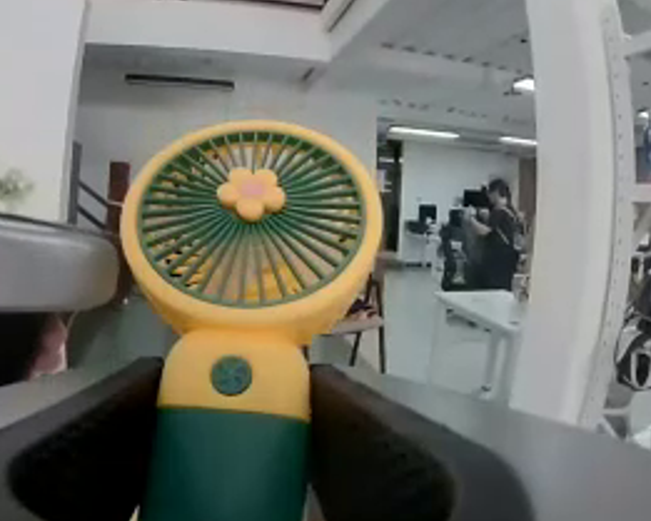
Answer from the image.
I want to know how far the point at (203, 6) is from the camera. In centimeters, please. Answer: 270.9 centimeters.
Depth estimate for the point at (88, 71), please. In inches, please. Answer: 133.3 inches.
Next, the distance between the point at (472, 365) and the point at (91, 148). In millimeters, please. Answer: 4397 millimeters.
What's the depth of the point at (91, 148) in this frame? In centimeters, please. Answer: 358.7 centimeters.
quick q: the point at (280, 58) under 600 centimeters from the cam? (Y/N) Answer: Y.
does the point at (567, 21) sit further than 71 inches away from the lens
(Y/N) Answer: N.
